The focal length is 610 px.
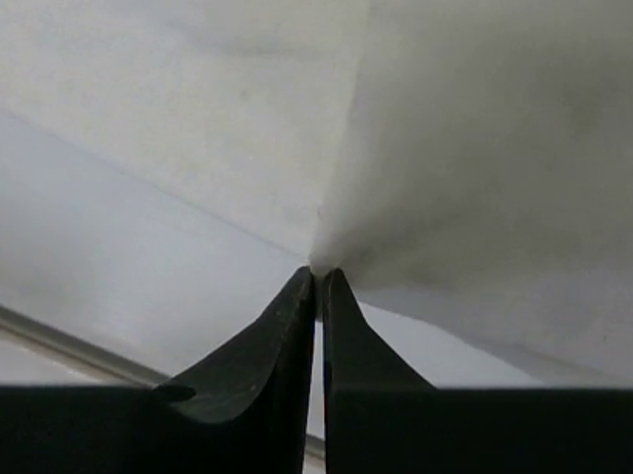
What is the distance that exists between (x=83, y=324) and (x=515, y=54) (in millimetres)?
218

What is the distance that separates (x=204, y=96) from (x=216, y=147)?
0.055 feet

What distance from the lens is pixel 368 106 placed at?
0.149 meters

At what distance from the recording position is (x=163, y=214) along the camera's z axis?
0.202 meters

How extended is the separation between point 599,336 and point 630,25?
0.332 feet

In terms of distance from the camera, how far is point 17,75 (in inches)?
6.92

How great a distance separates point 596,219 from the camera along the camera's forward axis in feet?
0.502

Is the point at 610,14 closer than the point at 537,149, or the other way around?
the point at 610,14

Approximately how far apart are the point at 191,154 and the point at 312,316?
0.085 meters

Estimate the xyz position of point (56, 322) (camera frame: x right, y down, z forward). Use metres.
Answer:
(-0.115, 0.038, 0.277)

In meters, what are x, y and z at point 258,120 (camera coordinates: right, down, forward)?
(-0.015, -0.031, 0.162)

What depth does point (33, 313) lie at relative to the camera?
0.911ft

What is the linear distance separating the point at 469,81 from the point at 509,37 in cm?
1.4

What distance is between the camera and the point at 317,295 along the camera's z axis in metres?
0.135

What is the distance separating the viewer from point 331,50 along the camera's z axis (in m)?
0.140

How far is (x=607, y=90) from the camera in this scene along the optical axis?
12.7cm

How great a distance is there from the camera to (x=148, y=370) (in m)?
0.281

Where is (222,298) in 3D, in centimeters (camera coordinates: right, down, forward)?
(-3.4, 2.2, 22.5)

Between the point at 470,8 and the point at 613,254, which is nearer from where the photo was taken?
the point at 470,8

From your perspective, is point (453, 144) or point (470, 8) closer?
point (470, 8)

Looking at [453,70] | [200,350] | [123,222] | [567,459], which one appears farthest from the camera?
[200,350]

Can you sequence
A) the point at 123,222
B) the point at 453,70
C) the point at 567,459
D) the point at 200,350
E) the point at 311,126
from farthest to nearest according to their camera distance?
1. the point at 200,350
2. the point at 123,222
3. the point at 311,126
4. the point at 453,70
5. the point at 567,459
